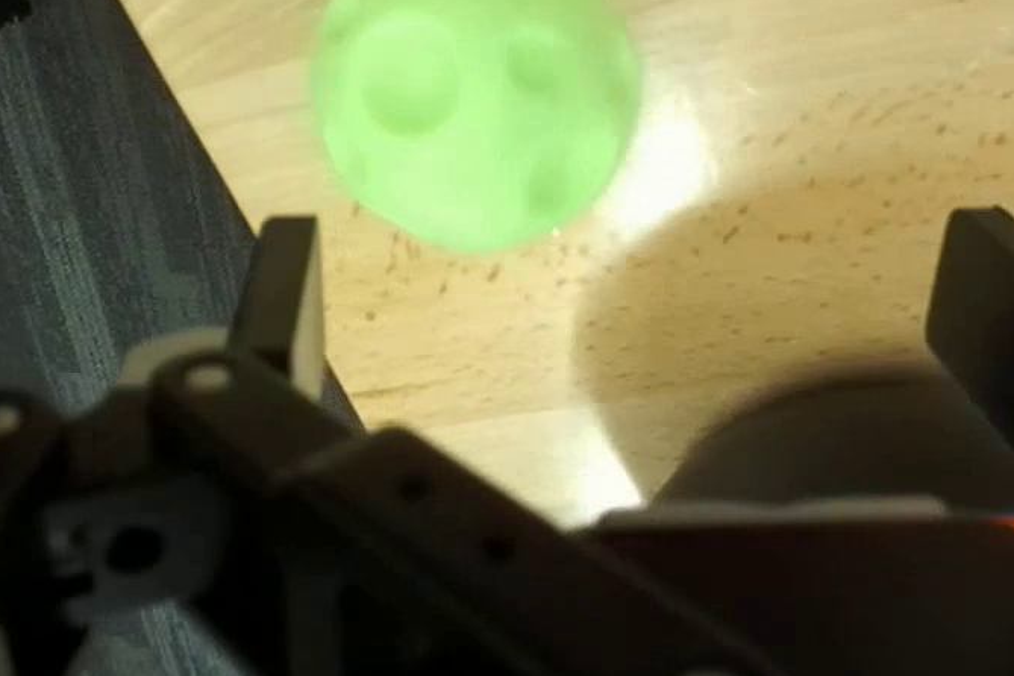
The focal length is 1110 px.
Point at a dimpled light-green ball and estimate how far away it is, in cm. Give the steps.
Pixel: (476, 81)
Edges: (328, 157), (618, 12)
Apparent span = sqrt((618 - 328)^2 + (157 - 12)^2) = 324 px
True span ≈ 6.1 cm
Depth = focal length * true span / apparent span = 1110 * 6.1 / 324 = 20.9 cm
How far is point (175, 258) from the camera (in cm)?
131.7
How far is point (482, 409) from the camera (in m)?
0.30
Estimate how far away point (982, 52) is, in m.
0.23
